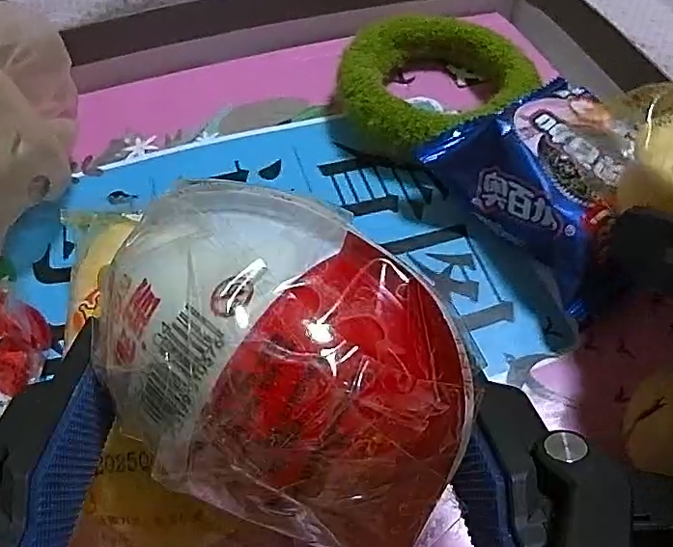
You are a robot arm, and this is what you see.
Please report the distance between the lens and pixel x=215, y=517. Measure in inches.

4.7

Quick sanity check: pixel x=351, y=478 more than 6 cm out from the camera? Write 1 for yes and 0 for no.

1

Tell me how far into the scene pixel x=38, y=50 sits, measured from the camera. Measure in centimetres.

17.0

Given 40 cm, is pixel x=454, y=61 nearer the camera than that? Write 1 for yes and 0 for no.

1

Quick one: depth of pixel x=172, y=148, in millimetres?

205

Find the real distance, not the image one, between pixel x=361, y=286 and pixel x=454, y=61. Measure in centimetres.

17.3

